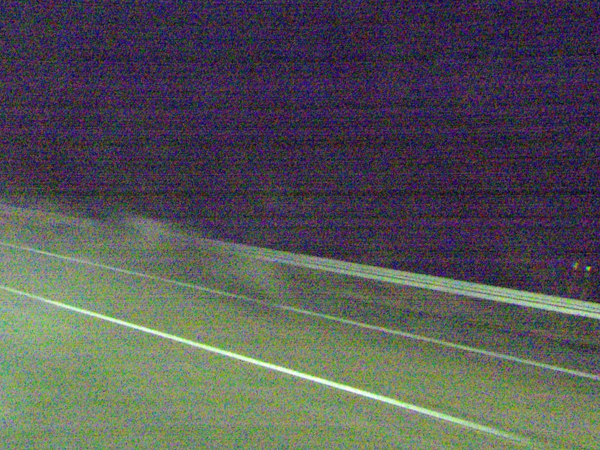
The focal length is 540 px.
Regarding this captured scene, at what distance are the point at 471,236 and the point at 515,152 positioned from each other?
3215mm

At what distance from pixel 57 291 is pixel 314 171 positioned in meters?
12.3

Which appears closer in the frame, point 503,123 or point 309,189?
point 503,123

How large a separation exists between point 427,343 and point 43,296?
599 cm

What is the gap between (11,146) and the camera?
27.8 meters

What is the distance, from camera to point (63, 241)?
1725 cm

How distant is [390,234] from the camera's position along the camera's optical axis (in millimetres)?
18103

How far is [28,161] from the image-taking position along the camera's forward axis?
2853cm

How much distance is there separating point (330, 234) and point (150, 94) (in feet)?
31.4

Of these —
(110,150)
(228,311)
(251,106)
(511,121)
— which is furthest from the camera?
(110,150)

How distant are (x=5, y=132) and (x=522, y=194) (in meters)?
25.8

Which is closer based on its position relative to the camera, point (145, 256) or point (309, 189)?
point (145, 256)

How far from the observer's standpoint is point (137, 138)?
23508 millimetres

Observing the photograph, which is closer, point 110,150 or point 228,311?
point 228,311

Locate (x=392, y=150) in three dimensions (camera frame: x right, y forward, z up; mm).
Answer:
(3278, 19912, 2587)

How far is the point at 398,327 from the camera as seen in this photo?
936cm

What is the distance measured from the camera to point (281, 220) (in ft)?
63.8

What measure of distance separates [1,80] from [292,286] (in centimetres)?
3412

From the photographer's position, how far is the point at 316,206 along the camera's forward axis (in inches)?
767

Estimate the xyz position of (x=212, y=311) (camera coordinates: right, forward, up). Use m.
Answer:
(-1.41, 8.48, -1.33)

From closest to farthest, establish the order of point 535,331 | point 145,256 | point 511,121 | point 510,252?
point 535,331, point 145,256, point 511,121, point 510,252

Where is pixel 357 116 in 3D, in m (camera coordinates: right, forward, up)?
(4.32, 42.05, 8.04)

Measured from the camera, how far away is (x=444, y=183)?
741 inches
